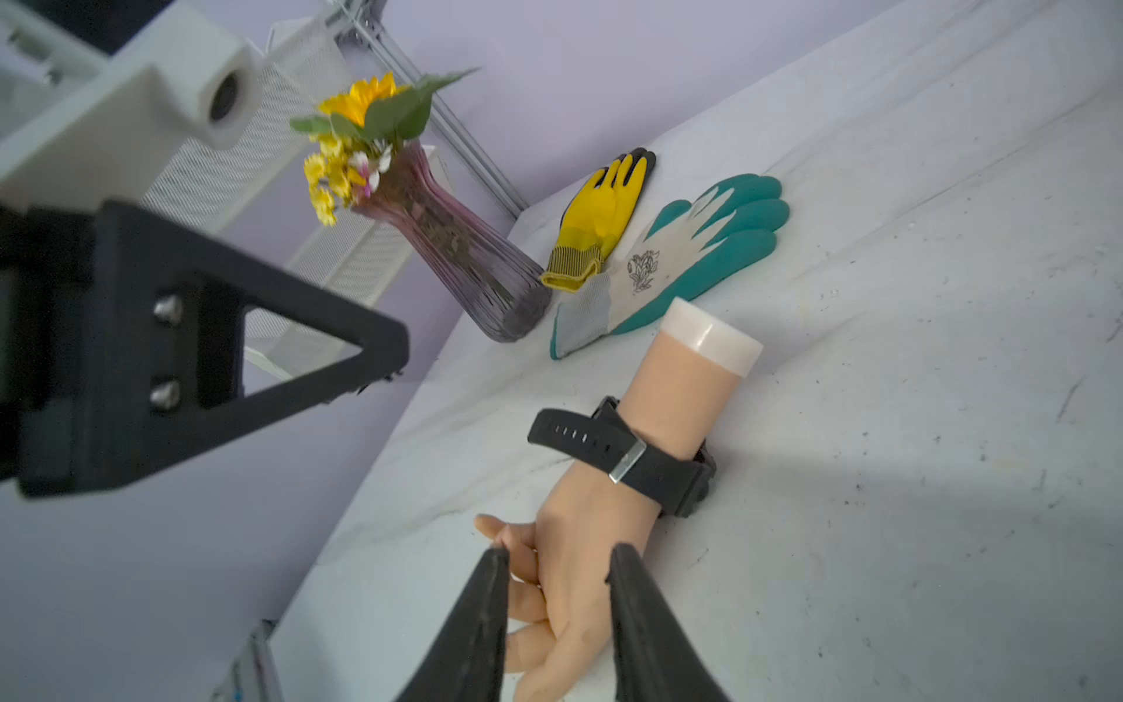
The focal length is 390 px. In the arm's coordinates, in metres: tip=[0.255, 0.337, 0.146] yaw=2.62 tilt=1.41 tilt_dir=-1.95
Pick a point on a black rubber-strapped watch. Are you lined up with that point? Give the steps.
Black rubber-strapped watch: at (598, 440)
Spot straight below the gripper: (770, 691)
Error right in the image ≈ -0.022 m
Error up in the image ≈ 0.083 m
Image right, in the arm's axes = (cos(yaw), sin(yaw)) = (cos(2.62), sin(2.62)) = (-0.867, 0.498)
Image up, in the arm's axes = (-sin(yaw), cos(yaw)) = (-0.498, -0.867)
Move = error right × image right + error up × image up = -0.022 × (-0.867, 0.498) + 0.083 × (-0.498, -0.867) = (-0.022, -0.083) m
New position = tip + move = (0.255, 0.337) + (-0.022, -0.083) = (0.233, 0.254) m
Distance to move = √((-0.022)² + (-0.083)²) = 0.086 m
Lined up (within 0.02 m)? 0.086 ≥ 0.02, so no
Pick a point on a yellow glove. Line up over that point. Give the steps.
Yellow glove: at (598, 213)
Spot straight below the gripper: (770, 691)
Error right in the image ≈ -0.019 m
Error up in the image ≈ 0.428 m
Image right, in the arm's axes = (cos(yaw), sin(yaw)) = (cos(2.62), sin(2.62)) = (-0.867, 0.498)
Image up, in the arm's axes = (-sin(yaw), cos(yaw)) = (-0.498, -0.867)
Move = error right × image right + error up × image up = -0.019 × (-0.867, 0.498) + 0.428 × (-0.498, -0.867) = (-0.197, -0.381) m
New position = tip + move = (0.255, 0.337) + (-0.197, -0.381) = (0.058, -0.044) m
Distance to move = √((-0.197)² + (-0.381)²) = 0.429 m
Lined up to begin with (within 0.02 m)? 0.429 ≥ 0.02, so no
